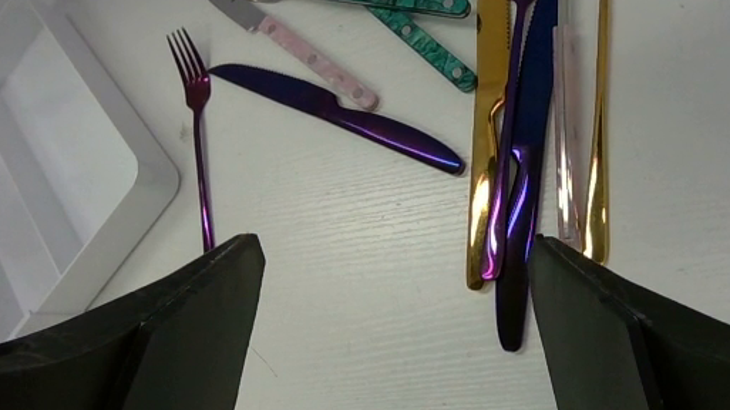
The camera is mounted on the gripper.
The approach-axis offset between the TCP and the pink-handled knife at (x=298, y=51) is 0.219 m.
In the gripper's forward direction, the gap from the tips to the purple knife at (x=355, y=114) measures 0.167 m.
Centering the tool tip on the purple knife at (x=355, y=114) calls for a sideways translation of 0.024 m to the left.
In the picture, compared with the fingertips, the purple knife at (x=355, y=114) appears higher.
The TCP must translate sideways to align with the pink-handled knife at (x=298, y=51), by 0.064 m to the left.
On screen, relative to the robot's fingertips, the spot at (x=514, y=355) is lower.
